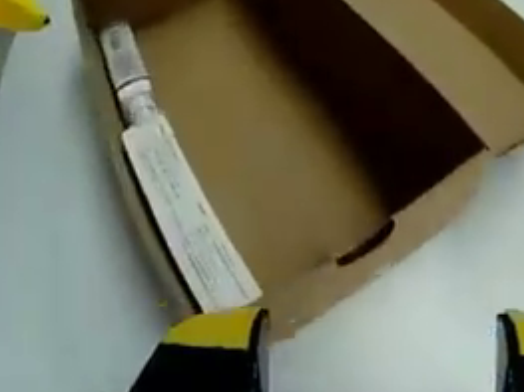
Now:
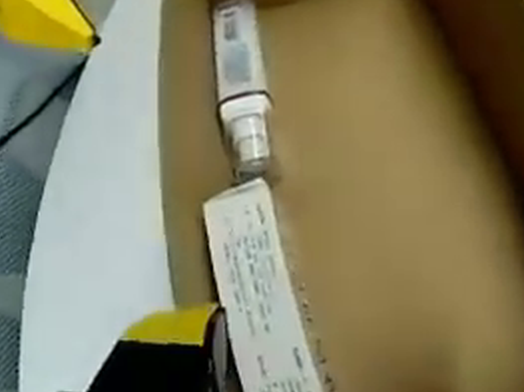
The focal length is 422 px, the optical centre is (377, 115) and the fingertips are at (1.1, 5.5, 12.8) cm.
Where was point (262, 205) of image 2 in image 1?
[163, 125]
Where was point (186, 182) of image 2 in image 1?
[108, 126]
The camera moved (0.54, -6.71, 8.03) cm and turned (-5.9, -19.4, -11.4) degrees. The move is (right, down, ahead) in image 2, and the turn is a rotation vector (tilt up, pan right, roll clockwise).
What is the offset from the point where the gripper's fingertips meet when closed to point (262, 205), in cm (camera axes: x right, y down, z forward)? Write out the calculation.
In image 1: (163, 125)
Lens distortion: noticeable, but triangulation still works here
With the camera's turn undone = (163, 125) rotated by (5.9, 19.4, 11.4) degrees = (326, 57)
Parallax in y = 57 − 205 = -148 px
Pixels from centre = 57 − 115 = -58 px
Depth = (focal length × move down − pixels from centre × move ahead) ÷ parallax = (422 × (-6.71) − (-58) × 8.03) ÷ (-148) = (-2831.62 − (-465.74)) ÷ (-148) = -2365.88 ÷ (-148) = 16.0 cm
Right of the camera ≈ -4.5 cm
Down from the camera ≈ 3.6 cm
Offset = (right, down, depth) − fingertips = (-4.5, 3.6, 16.0) − (1.1, 5.5, 12.8) = (-5.6, -1.9, 3.2) cm
Between the fingers? no
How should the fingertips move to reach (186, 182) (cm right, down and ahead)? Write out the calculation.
In image 1: (108, 126)
Lens distortion: too large to triangulate
Depth ≈ 14.9 cm
Right of the camera ≈ -7.4 cm
Down from the camera ≈ 2.6 cm
Offset = (right, down, depth) − fingertips = (-7.4, 2.6, 14.9) − (1.1, 5.5, 12.8) = (-8.5, -2.9, 2.1) cm
Between the fingers? no
